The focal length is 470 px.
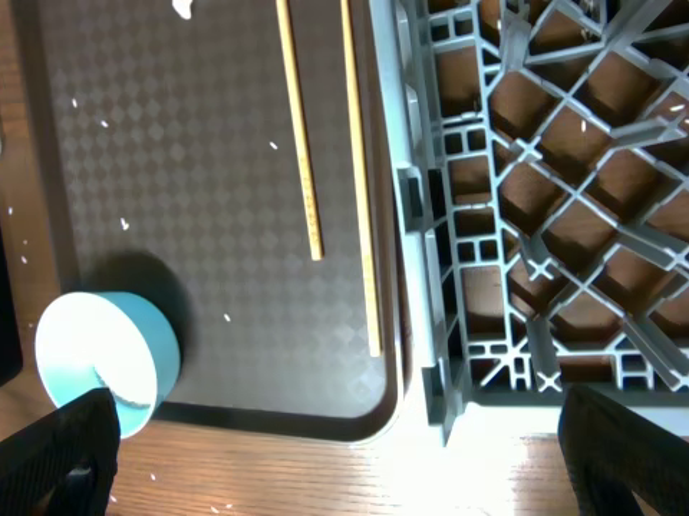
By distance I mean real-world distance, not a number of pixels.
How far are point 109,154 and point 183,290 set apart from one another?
12.6 centimetres

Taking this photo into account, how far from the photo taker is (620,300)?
0.282m

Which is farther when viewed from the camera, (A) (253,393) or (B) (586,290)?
(A) (253,393)

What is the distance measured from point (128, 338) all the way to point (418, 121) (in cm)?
30.5

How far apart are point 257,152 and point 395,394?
200 mm

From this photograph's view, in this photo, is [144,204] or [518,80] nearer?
[518,80]

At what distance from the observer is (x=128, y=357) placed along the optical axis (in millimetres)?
398

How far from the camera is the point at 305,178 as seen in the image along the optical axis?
323 millimetres

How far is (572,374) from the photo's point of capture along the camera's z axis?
296mm

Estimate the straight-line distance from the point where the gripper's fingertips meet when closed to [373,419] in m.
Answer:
0.263

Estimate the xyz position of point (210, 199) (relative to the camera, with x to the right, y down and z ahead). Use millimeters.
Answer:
(-102, -44, 354)

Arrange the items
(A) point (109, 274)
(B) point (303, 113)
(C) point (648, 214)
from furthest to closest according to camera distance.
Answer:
(A) point (109, 274) > (B) point (303, 113) > (C) point (648, 214)

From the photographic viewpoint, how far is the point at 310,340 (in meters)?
0.348

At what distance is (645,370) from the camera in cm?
27.1

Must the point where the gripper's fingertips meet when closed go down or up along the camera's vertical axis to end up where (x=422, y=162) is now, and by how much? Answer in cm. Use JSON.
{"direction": "up", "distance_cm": 8.1}

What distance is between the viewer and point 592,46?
25.0cm

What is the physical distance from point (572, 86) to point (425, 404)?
0.646ft

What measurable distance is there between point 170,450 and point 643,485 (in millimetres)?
415

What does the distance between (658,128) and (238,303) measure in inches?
11.27

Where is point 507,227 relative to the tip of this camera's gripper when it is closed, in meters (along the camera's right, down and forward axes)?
(0.098, -0.053, 0.184)

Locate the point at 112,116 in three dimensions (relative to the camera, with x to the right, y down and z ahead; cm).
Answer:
(-18.5, -11.3, 36.8)

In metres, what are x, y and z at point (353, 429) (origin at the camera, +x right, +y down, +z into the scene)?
(0.007, 0.128, 0.349)

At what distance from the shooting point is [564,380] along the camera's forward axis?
0.299 metres

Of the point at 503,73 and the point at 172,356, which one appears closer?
the point at 503,73

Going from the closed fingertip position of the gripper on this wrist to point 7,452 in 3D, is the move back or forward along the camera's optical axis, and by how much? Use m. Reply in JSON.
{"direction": "back", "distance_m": 0.031}

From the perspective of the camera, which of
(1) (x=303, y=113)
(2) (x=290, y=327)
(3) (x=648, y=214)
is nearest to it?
(3) (x=648, y=214)

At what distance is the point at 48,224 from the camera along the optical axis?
409 millimetres
